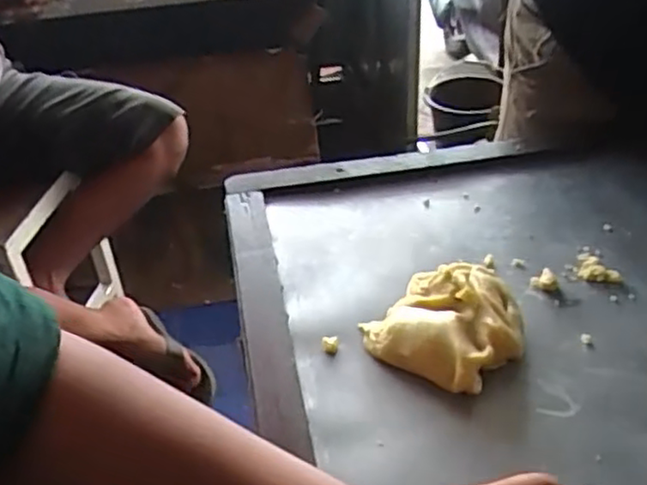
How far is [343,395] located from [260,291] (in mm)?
132

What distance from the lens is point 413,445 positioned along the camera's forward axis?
1.567 feet

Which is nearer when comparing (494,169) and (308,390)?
(308,390)

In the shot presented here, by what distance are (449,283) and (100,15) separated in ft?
5.19

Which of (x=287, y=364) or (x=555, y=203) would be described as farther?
(x=555, y=203)

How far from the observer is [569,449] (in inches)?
18.70

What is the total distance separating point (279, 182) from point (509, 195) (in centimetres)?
24.4

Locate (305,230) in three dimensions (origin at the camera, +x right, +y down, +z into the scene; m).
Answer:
(-0.019, -0.013, 0.692)

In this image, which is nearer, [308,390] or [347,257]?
[308,390]

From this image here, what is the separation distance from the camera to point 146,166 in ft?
4.10

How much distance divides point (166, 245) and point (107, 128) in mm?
616

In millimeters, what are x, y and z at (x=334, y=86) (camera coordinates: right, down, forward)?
(43, -618, 2710)

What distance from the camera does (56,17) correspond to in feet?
6.00

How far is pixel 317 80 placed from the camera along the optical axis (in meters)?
2.68

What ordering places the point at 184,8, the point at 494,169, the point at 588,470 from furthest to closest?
the point at 184,8 → the point at 494,169 → the point at 588,470

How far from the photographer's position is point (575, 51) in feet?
2.49

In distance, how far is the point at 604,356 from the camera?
0.54 meters

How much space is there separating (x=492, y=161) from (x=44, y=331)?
553 mm

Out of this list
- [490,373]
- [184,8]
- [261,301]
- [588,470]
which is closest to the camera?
[588,470]

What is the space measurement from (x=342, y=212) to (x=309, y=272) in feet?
0.34

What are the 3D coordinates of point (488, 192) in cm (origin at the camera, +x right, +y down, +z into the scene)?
(17.6, -5.3, 72.7)

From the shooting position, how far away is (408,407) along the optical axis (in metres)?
0.50

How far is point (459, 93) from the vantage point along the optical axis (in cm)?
226.5
